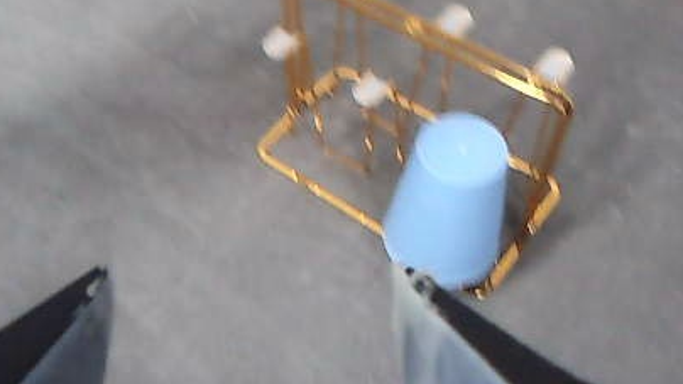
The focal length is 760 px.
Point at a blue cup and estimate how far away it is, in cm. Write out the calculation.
Position in the image: (445, 213)
Endpoints: (399, 178), (503, 218)
Span in pixels = sqrt((503 - 399)^2 + (218 - 178)^2) = 111 px
True span ≈ 7.2 cm
Distance from the camera = focal length * true span / span in pixels = 760 * 7.2 / 111 = 49.3 cm
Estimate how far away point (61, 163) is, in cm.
67.6
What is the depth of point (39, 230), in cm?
63.3
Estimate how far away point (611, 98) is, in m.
0.68
